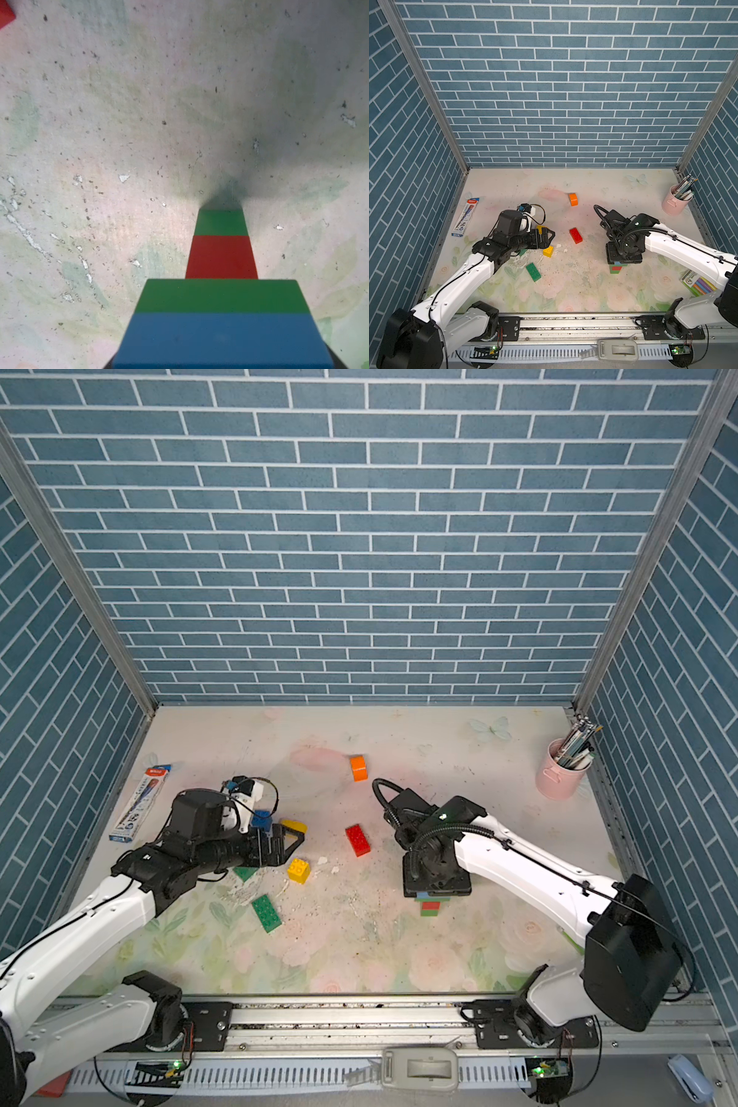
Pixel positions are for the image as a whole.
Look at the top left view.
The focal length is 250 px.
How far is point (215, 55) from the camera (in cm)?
14.7
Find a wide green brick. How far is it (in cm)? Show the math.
Location: (222, 296)
Endpoints: (140, 296), (303, 296)
Apparent span = 303 - 140 = 163 px
True span ~ 5.5 cm
Depth = focal length * true span / apparent span = 250 * 5.5 / 163 = 8.4 cm
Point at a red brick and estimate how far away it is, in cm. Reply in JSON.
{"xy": [222, 257], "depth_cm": 12.3}
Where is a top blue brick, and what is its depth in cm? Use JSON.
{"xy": [222, 340], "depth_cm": 7.0}
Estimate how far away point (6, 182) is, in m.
0.173
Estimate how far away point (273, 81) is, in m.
0.151
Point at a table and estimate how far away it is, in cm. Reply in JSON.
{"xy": [50, 151], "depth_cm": 16.6}
